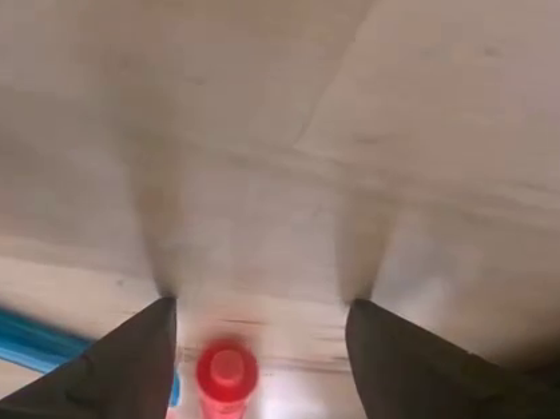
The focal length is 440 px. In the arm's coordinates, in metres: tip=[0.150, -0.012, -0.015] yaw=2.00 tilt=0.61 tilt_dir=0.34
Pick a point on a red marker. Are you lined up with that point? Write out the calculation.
Red marker: pixel (225, 399)
Going straight down, the gripper lands at: (265, 316)
Error right in the image ≈ -0.009 m
Error up in the image ≈ -0.025 m
Image right, in the arm's axes = (cos(yaw), sin(yaw)) = (cos(2.00), sin(2.00)) = (-0.416, 0.909)
Image up, in the arm's axes = (-sin(yaw), cos(yaw)) = (-0.909, -0.416)
Move = error right × image right + error up × image up = -0.009 × (-0.416, 0.909) + (-0.025) × (-0.909, -0.416) = (0.026, 0.002) m
Target = tip + move = (0.150, -0.012) + (0.026, 0.002) = (0.176, -0.010) m
Length of the move = √(0.026² + 0.002²) = 0.026 m
Lined up (within 0.02 m)? 0.026 ≥ 0.02, so no
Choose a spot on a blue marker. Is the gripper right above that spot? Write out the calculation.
Blue marker: pixel (0, 331)
Going straight down, the gripper lands at: (265, 316)
Error right in the image ≈ -0.069 m
Error up in the image ≈ -0.007 m
Image right, in the arm's axes = (cos(yaw), sin(yaw)) = (cos(2.00), sin(2.00)) = (-0.416, 0.909)
Image up, in the arm's axes = (-sin(yaw), cos(yaw)) = (-0.909, -0.416)
Move = error right × image right + error up × image up = -0.069 × (-0.416, 0.909) + (-0.007) × (-0.909, -0.416) = (0.035, -0.060) m
Target = tip + move = (0.150, -0.012) + (0.035, -0.060) = (0.185, -0.072) m
Length of the move = √(0.035² + (-0.060)²) = 0.069 m
Lined up (within 0.02 m)? 0.069 ≥ 0.02, so no
